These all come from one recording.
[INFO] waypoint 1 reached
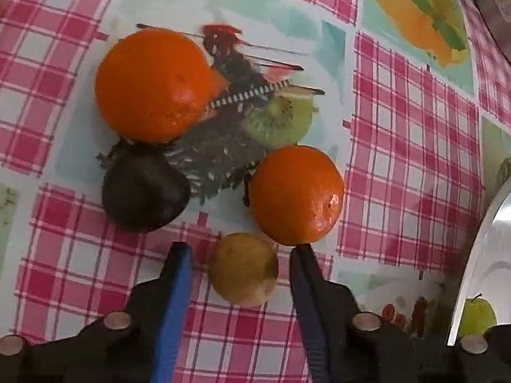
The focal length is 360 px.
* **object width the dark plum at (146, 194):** 3 centimeters.
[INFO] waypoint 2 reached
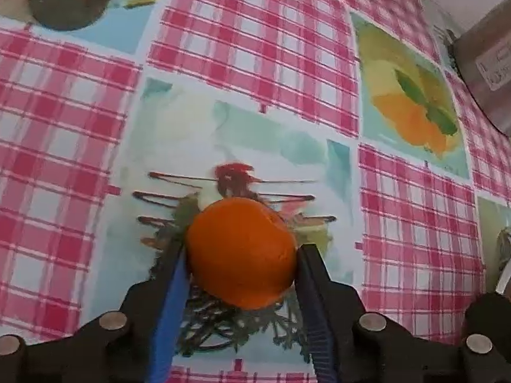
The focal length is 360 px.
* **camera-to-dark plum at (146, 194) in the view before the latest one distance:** 11 centimeters.
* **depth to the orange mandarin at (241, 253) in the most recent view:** 11 centimeters.
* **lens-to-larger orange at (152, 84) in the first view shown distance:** 10 centimeters.
